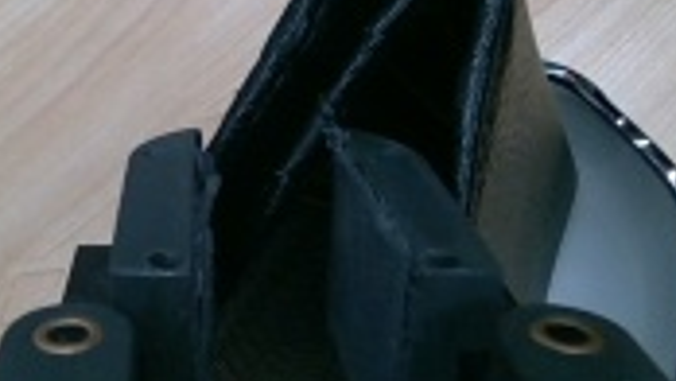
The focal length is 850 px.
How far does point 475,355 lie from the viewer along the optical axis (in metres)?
0.080

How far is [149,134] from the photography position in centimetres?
33.8

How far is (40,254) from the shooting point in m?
0.318

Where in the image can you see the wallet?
(425, 13)

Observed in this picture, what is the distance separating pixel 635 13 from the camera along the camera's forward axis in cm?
36.2

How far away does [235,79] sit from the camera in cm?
34.8

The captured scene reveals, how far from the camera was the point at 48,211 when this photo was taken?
324 millimetres

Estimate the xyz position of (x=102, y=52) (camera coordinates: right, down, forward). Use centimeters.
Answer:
(-10.2, -6.0, 35.3)

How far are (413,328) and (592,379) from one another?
0.016 metres

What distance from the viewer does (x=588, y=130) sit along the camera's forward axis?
0.245 meters

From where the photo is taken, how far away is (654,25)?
0.360 m

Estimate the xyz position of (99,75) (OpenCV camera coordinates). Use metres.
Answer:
(-0.102, -0.049, 0.348)

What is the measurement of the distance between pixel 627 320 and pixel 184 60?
0.195m

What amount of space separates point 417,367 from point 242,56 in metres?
0.284
